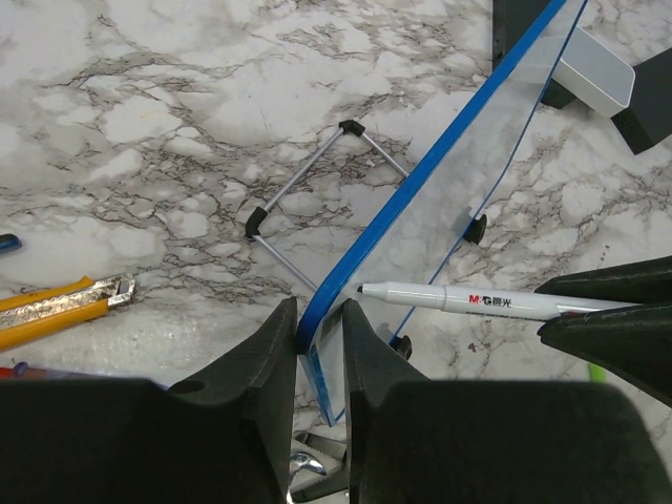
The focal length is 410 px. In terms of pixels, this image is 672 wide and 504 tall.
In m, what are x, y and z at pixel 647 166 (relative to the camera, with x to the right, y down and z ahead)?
(0.398, -0.117, 0.526)

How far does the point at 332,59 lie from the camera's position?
0.41 meters

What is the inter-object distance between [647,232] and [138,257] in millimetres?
558

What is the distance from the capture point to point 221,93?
36.0 centimetres

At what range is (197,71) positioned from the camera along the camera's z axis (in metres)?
0.36

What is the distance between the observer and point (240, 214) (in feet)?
1.11

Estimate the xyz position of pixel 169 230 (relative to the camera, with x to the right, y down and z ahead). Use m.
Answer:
(-0.131, -0.021, 0.317)

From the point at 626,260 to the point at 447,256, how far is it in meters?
0.25

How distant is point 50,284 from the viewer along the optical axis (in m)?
0.28

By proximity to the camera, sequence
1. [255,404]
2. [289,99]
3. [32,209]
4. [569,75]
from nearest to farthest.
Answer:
[255,404] → [32,209] → [289,99] → [569,75]

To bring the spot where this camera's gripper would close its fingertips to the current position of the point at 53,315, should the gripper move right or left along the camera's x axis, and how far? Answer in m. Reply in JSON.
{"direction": "left", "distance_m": 0.182}

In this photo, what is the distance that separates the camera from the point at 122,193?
313 millimetres

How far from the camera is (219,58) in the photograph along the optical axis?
1.209 ft

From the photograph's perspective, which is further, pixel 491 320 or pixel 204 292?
pixel 491 320

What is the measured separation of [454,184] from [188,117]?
0.796 ft

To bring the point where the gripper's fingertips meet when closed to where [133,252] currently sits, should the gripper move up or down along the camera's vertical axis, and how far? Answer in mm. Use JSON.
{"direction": "up", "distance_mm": 22}

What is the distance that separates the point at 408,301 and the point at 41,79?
34.2cm

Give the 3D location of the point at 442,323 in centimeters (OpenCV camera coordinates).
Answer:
(9.3, 6.1, 37.3)

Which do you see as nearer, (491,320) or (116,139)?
(116,139)

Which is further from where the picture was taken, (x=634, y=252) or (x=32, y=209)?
(x=634, y=252)

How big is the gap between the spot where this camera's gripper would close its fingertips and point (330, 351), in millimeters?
18

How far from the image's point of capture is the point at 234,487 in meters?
0.07

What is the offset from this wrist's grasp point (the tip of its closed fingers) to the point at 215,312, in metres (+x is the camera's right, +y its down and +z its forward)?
(-0.087, 0.023, 0.164)

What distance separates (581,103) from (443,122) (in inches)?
8.58

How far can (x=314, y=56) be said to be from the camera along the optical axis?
40.2 cm

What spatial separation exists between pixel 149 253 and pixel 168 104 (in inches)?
5.11

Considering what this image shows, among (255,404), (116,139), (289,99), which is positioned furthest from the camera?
(289,99)
